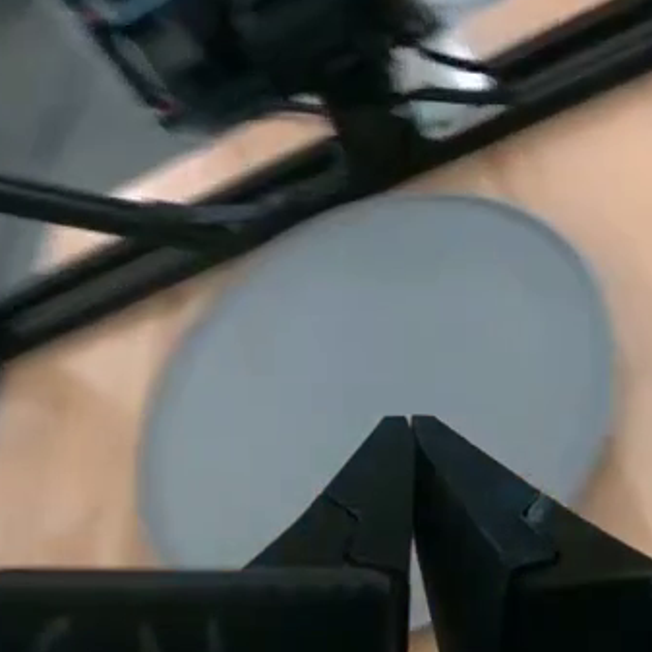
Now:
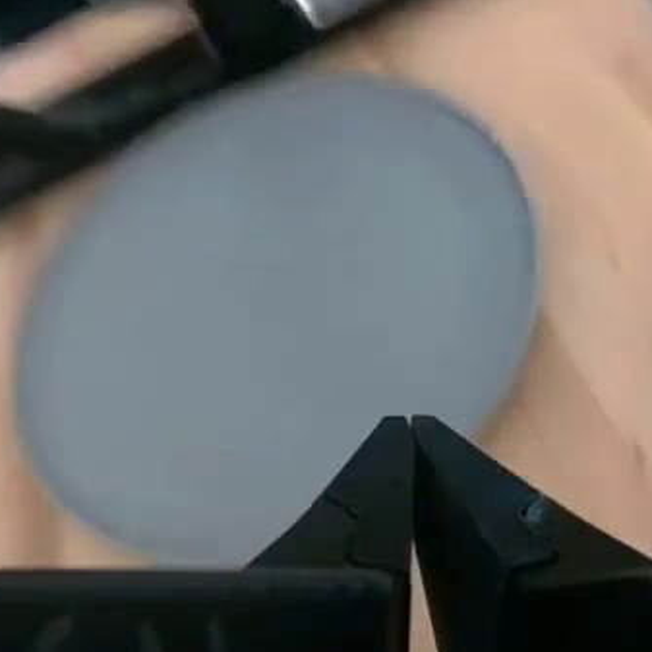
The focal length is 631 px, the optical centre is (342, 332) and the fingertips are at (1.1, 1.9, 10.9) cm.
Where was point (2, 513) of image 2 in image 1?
[117, 547]
